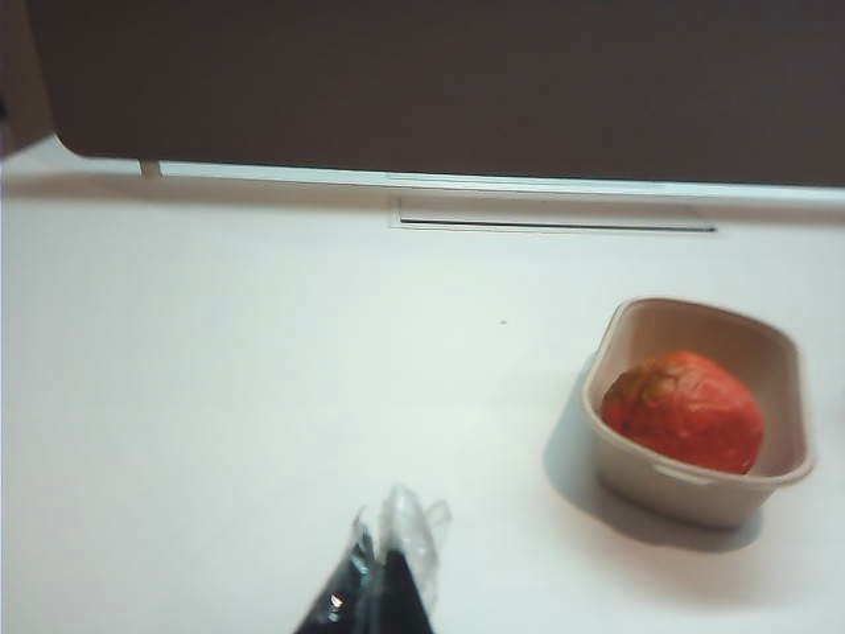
Operator: How much more forward travel do the fingers need to be level with the beige paper lunchbox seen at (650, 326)? No need to be exact.
Robot: 31 cm
Operator: How far ahead of your fingertips is the reddish orange, counting only the way the gripper faces? No need to be exact.
Robot: 17 cm
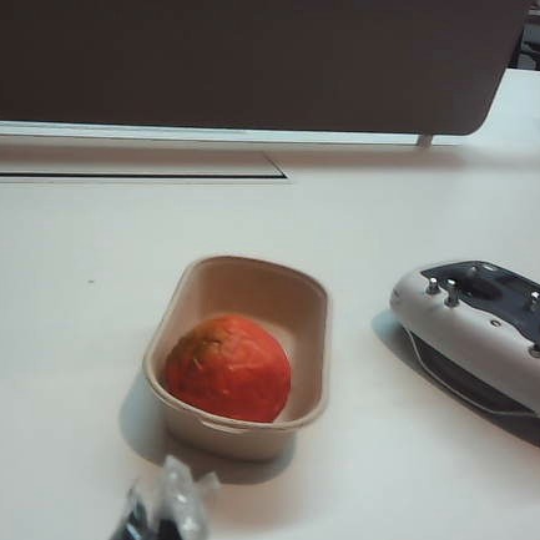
Operator: How much more forward travel do the fingers need to be level with the reddish orange? No need to be exact.
Robot: 19 cm
Operator: How far ahead of your fingertips is the beige paper lunchbox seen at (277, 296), counting only the way the gripper faces? No need to be exact.
Robot: 34 cm
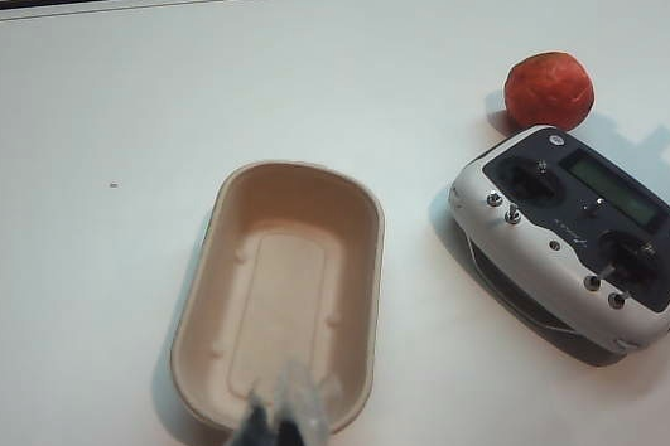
Operator: How much more forward travel do the fingers need to be level with the beige paper lunchbox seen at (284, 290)? No need to be exact.
Robot: 25 cm
